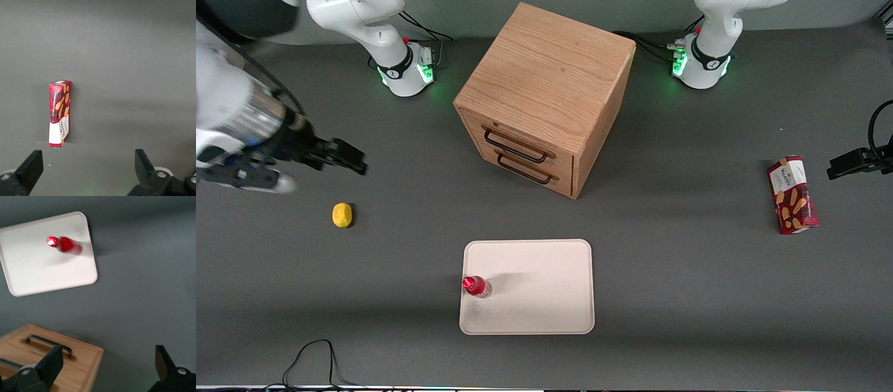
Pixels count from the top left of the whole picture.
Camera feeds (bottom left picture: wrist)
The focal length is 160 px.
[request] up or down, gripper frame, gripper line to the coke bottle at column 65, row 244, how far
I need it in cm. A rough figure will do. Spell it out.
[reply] up by sixteen centimetres
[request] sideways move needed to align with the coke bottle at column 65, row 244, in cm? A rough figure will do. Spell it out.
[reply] left by fourteen centimetres
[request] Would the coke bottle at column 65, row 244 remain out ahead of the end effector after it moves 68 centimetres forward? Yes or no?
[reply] no
